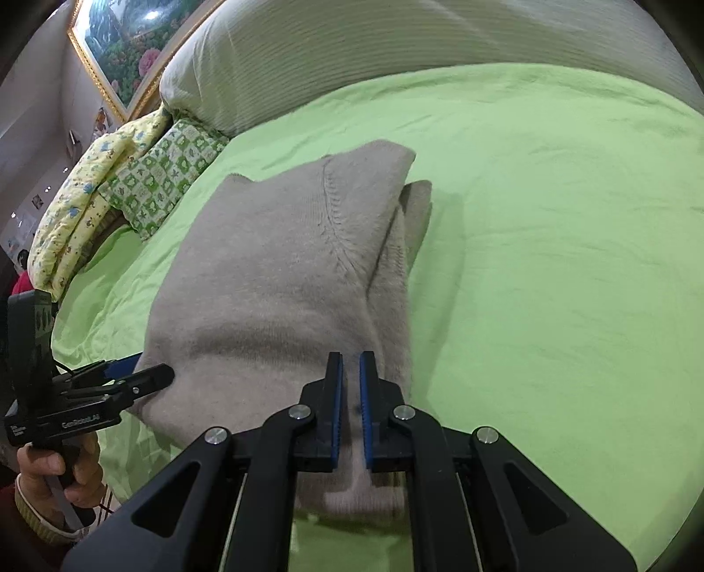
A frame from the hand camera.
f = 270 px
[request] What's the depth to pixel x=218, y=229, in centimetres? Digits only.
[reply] 21.1
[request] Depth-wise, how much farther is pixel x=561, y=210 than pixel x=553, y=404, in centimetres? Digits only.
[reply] 4.8
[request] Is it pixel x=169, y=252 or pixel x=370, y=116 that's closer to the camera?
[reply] pixel x=370, y=116
